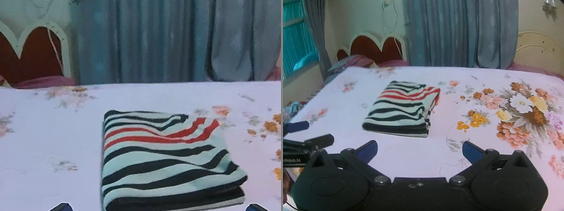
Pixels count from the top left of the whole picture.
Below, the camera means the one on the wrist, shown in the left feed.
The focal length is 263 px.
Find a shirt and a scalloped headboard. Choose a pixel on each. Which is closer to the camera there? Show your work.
Shirt: pixel (167, 166), depth ≈ 43.2 cm
Scalloped headboard: pixel (2, 51), depth ≈ 163.4 cm
Depths: 43.2 < 163.4
Closer: shirt
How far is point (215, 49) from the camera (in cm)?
176.6
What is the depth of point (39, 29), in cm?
163.0
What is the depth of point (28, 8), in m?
1.560
